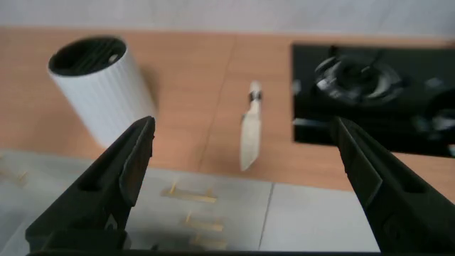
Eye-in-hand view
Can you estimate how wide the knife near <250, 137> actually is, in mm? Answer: Roughly 40 mm.
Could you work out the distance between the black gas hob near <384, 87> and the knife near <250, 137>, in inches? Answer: I get 14.2 in.
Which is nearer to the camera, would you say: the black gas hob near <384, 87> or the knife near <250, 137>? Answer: It looks like the knife is nearer.
